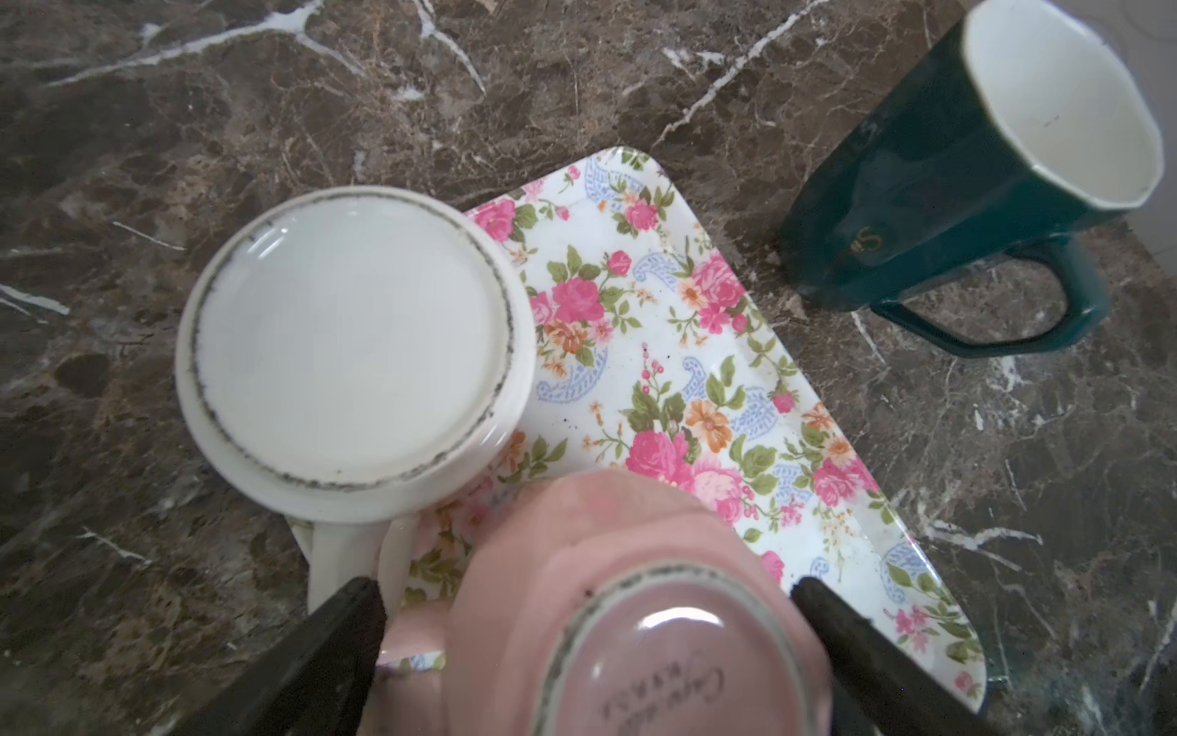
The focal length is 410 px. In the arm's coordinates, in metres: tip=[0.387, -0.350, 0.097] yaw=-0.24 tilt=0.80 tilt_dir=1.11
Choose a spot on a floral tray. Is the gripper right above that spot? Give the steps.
Floral tray: at (700, 356)
Where the gripper would land: (535, 562)
Error right in the image ≈ 0.080 m
Error up in the image ≈ 0.089 m
Image right, in the arm's axes = (cos(yaw), sin(yaw)) = (cos(-0.24), sin(-0.24)) = (0.971, -0.238)
Image up, in the arm's axes = (-sin(yaw), cos(yaw)) = (0.238, 0.971)
Move = error right × image right + error up × image up = 0.080 × (0.971, -0.238) + 0.089 × (0.238, 0.971) = (0.099, 0.067) m
Goal = tip + move = (0.387, -0.350) + (0.099, 0.067) = (0.486, -0.283) m
Length of the move = √(0.099² + 0.067²) = 0.120 m
Lined up (within 0.02 m)? 0.120 ≥ 0.02, so no
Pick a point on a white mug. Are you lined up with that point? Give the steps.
White mug: at (350, 338)
Where the gripper would land: (535, 562)
Error right in the image ≈ -0.056 m
Error up in the image ≈ 0.056 m
Image right, in the arm's axes = (cos(yaw), sin(yaw)) = (cos(-0.24), sin(-0.24)) = (0.971, -0.238)
Image up, in the arm's axes = (-sin(yaw), cos(yaw)) = (0.238, 0.971)
Move = error right × image right + error up × image up = -0.056 × (0.971, -0.238) + 0.056 × (0.238, 0.971) = (-0.041, 0.068) m
Goal = tip + move = (0.387, -0.350) + (-0.041, 0.068) = (0.346, -0.282) m
Length of the move = √((-0.041)² + 0.068²) = 0.079 m
Lined up (within 0.02 m)? 0.079 ≥ 0.02, so no
